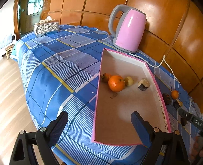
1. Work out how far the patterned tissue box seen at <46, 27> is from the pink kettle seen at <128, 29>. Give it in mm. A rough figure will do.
487
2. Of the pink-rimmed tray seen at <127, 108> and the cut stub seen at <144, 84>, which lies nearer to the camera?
pink-rimmed tray
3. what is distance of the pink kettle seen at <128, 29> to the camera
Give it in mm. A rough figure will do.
318
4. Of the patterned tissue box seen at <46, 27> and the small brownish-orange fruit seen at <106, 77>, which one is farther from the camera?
patterned tissue box
